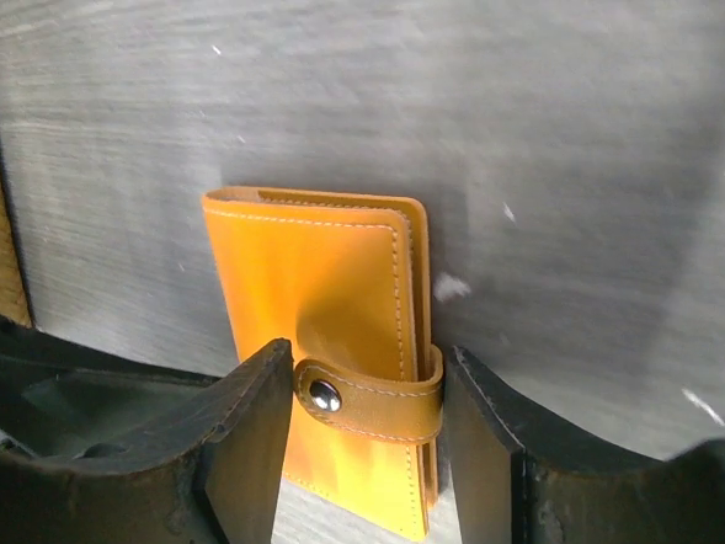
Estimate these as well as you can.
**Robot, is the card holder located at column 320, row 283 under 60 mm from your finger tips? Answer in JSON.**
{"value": true}

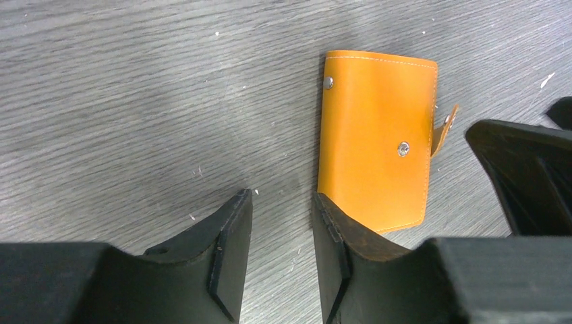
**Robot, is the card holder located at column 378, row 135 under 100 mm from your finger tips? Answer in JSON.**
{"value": true}

